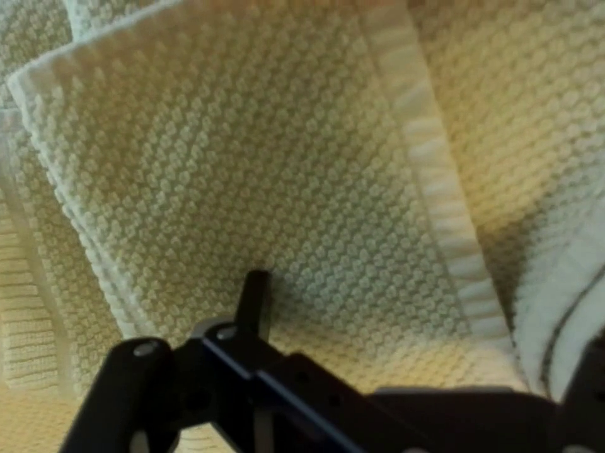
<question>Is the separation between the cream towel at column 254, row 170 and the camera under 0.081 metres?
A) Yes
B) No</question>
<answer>B</answer>
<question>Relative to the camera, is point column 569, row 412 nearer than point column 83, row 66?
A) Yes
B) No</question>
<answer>A</answer>
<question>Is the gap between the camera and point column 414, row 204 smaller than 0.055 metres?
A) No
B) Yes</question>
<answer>A</answer>
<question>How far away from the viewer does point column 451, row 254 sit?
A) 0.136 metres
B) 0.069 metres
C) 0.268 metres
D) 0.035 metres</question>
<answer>A</answer>
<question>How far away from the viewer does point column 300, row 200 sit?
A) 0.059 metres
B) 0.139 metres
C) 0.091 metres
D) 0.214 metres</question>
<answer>B</answer>
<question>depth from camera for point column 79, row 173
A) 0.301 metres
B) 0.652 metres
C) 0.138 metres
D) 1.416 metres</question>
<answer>C</answer>
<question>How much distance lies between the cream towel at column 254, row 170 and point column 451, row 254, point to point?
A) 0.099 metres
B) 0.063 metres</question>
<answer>B</answer>
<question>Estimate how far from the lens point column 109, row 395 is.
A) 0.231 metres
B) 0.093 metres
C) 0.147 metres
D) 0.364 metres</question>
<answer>B</answer>
